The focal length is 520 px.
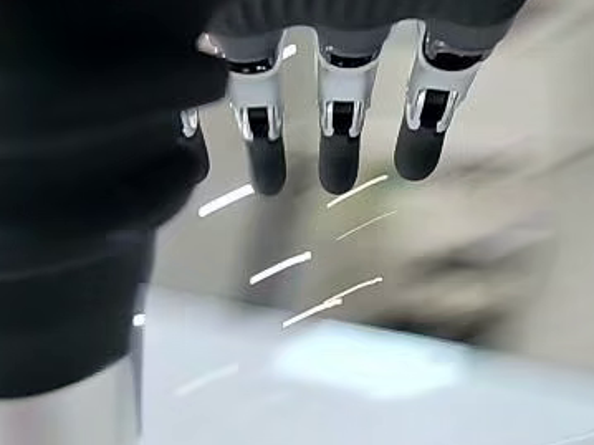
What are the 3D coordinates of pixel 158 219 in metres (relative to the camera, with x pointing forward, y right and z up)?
(0.058, -0.015, 0.000)

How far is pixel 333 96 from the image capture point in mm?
169

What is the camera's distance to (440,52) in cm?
13.8

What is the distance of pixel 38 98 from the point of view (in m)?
0.045

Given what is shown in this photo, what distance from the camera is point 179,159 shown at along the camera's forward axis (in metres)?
0.059

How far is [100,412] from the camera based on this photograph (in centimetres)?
6.2

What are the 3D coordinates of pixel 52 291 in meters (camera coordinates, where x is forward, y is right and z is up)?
(0.053, -0.025, -0.007)

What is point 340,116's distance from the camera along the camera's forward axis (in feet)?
0.592

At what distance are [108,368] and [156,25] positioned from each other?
0.038 m

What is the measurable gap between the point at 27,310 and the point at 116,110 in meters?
0.022

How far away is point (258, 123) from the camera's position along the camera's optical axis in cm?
18.2

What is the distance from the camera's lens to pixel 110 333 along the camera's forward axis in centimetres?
5.9

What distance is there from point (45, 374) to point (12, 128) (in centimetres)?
2.7

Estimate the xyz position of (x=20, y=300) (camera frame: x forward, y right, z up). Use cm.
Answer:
(5.2, -2.8, -0.8)

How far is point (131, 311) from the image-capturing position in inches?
2.46

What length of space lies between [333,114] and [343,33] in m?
0.068
